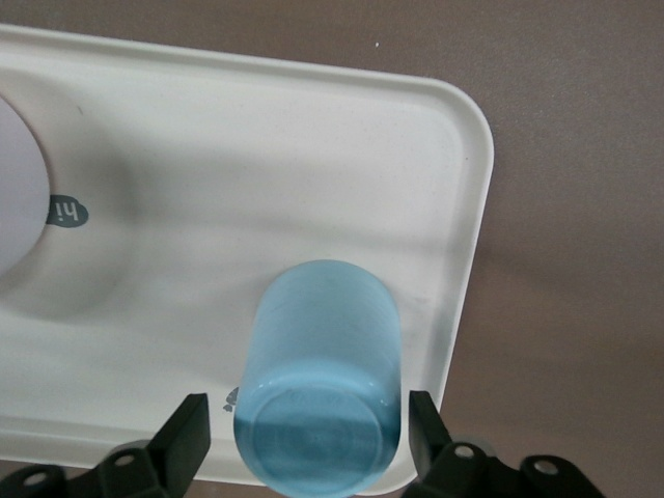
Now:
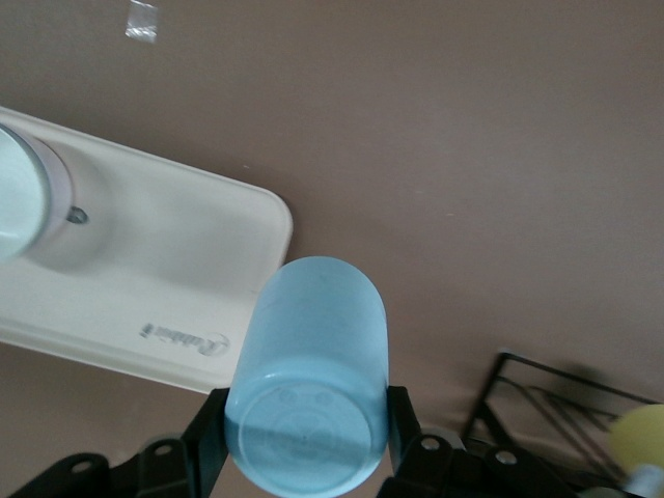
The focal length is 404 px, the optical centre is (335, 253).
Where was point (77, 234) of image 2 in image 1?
[72, 246]
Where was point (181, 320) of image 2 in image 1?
hidden
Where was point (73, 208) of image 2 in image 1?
[54, 197]
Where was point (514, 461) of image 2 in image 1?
on the gripper
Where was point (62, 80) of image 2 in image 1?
out of view
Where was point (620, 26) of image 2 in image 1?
out of view
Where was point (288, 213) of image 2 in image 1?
[480, 125]
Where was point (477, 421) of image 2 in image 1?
out of view
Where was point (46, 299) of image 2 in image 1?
[49, 372]
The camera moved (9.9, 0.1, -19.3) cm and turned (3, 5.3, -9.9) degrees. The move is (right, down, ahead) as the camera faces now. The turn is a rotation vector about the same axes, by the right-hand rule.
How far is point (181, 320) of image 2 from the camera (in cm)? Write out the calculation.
In image 1: hidden, so can't triangulate
Depth ~ 40.2 cm
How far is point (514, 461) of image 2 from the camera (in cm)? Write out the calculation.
In image 1: it moves with the camera, so can't triangulate
Depth ~ 10.2 cm
